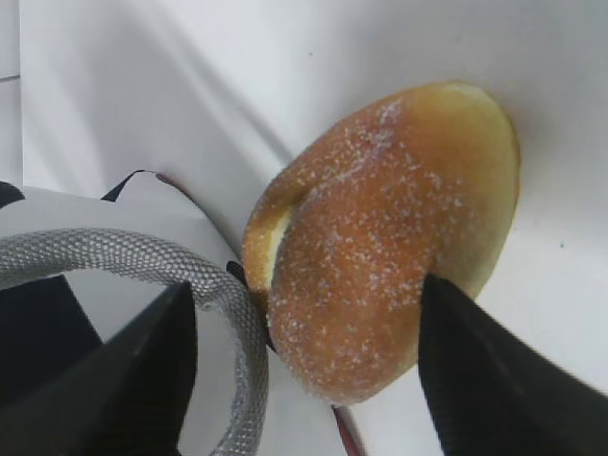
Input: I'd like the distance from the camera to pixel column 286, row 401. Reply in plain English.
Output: It's 26.5 cm away.
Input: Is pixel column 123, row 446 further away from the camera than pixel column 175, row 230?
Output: No.
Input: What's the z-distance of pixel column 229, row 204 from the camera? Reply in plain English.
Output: 28.5 cm.
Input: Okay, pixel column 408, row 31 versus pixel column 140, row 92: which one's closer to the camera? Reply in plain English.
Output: Pixel column 408, row 31 is the nearer one.
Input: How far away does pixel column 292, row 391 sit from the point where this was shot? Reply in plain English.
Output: Approximately 26.9 cm.
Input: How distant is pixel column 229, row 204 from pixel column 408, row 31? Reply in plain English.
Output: They're about 15.6 cm apart.
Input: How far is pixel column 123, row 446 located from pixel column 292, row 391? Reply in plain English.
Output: I'd say 19.9 cm.
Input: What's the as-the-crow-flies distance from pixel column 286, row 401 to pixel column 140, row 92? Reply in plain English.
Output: About 19.6 cm, straight-line.
